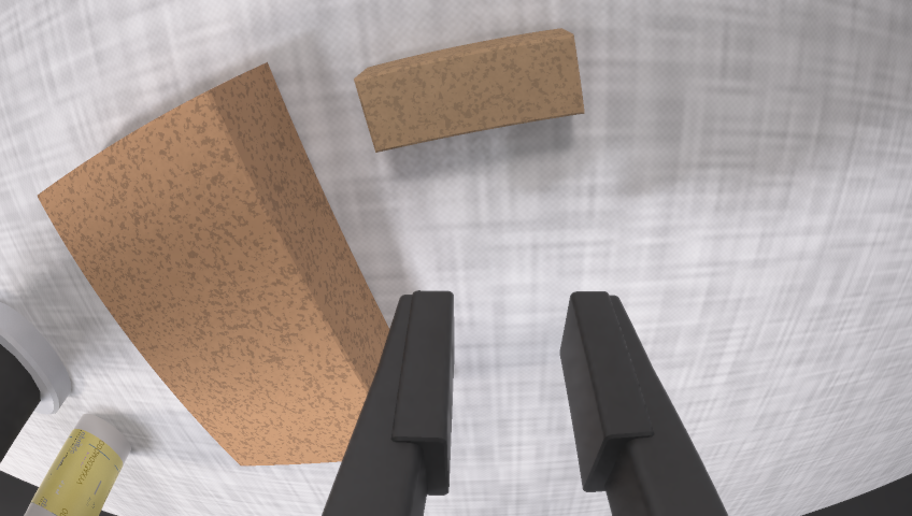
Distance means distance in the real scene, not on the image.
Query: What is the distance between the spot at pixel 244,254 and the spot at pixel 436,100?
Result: 6.9cm
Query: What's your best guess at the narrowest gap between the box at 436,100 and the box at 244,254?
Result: 2.9cm
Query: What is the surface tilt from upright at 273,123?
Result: 0°
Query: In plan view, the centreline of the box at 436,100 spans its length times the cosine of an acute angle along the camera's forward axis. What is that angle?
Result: 75°
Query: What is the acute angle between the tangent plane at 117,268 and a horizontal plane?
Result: 0°
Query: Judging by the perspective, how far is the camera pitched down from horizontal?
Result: 57°
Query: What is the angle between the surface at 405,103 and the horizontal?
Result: 0°
